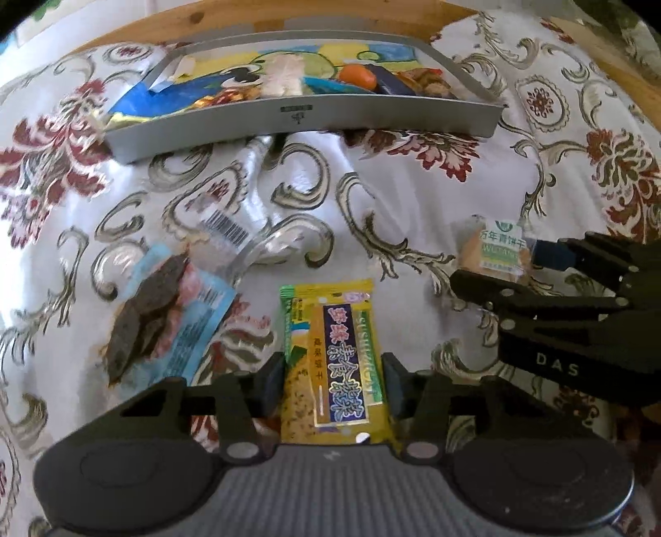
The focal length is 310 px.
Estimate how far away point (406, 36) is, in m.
0.36
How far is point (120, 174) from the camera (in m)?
0.21
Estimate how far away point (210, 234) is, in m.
0.16
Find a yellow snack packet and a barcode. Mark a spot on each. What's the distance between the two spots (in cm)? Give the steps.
Yellow snack packet: at (334, 400), depth ≈ 12.5 cm
Barcode: at (219, 222), depth ≈ 16.5 cm
Offset across the image ≈ 10.8 cm
Depth offset = 16.5 - 12.5 = 4.0 cm
Total distance = √(offset across the image² + depth offset²) = √(10.8² + 4.0²) = 11.5 cm
